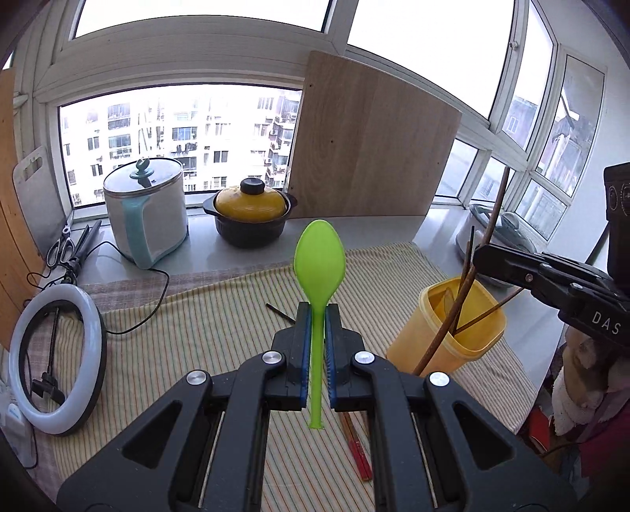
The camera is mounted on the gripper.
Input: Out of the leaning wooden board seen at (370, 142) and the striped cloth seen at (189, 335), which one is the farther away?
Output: The leaning wooden board.
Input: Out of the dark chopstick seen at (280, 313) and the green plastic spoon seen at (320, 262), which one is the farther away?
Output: The dark chopstick.
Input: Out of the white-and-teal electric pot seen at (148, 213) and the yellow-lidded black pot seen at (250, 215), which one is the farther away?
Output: The yellow-lidded black pot.
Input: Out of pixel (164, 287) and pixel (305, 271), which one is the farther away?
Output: Pixel (164, 287).
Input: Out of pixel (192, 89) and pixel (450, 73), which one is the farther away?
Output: Pixel (450, 73).
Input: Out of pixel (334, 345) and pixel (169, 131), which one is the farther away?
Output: Pixel (169, 131).
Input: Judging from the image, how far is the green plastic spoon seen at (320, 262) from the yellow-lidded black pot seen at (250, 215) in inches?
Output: 13.3 inches.
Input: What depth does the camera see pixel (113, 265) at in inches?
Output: 13.8 inches.
